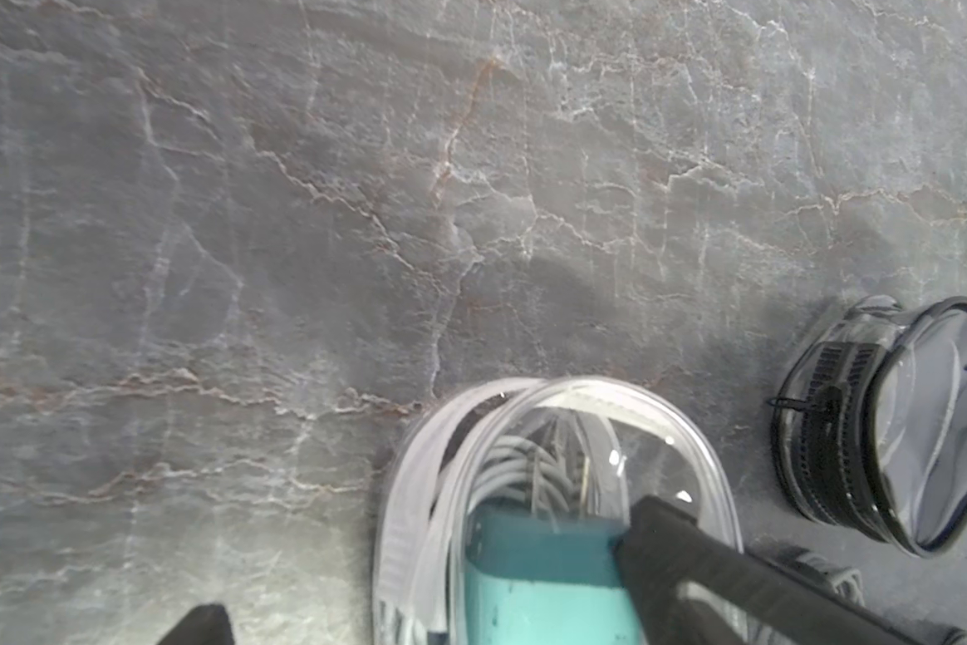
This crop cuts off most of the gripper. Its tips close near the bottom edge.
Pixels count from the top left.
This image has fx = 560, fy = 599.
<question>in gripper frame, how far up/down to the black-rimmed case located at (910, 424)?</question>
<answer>The gripper's vertical error to the black-rimmed case located at (910, 424), expressed in its own frame, is 4 centimetres down.</answer>
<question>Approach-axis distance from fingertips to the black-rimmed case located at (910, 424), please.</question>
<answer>Counting only the direction the gripper points, the black-rimmed case located at (910, 424) is ahead of the jaw tips by 10 centimetres.</answer>
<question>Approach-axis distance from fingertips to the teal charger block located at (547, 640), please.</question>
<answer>Counting only the direction the gripper points, the teal charger block located at (547, 640) is ahead of the jaw tips by 2 centimetres.</answer>
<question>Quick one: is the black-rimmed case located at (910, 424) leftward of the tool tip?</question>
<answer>No</answer>
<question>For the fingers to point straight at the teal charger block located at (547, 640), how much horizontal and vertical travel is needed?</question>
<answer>The alignment correction needed for the teal charger block located at (547, 640) in the tool frame is 2 centimetres to the right and 3 centimetres down.</answer>
